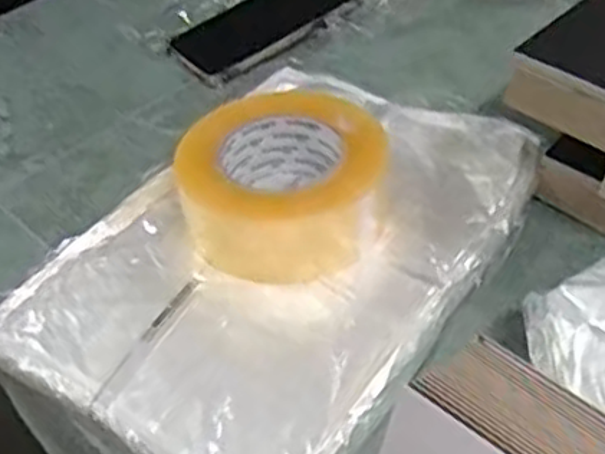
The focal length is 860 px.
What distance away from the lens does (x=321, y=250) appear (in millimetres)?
528

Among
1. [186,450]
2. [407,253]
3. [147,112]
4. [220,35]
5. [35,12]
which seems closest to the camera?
[186,450]

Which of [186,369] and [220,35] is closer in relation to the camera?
[186,369]

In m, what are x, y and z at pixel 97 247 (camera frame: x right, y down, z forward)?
(-0.132, 0.013, 0.550)

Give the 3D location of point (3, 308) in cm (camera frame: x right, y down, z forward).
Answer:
(-18.2, 4.9, 52.2)

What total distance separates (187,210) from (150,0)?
347mm

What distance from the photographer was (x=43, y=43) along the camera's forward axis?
2.626 ft

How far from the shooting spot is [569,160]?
0.572 meters

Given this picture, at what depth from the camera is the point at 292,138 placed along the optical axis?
22.63 inches

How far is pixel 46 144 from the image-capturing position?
0.679m

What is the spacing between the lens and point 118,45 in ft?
2.505

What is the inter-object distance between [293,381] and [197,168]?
0.157 meters

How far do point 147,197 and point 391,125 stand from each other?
0.590 ft

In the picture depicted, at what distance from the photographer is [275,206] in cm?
53.6

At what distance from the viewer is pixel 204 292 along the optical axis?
52.3 centimetres

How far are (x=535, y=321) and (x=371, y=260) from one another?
11.1 cm

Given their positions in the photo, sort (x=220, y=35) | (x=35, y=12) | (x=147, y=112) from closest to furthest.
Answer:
(x=147, y=112) < (x=220, y=35) < (x=35, y=12)

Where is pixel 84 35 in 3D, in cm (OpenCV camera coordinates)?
(-20.5, -18.0, 79.1)

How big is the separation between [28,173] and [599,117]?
420 millimetres

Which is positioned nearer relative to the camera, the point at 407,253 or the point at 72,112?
the point at 407,253

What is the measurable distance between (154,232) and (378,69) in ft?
0.877

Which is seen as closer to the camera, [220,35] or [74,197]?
[74,197]

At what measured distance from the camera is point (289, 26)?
75.2 centimetres
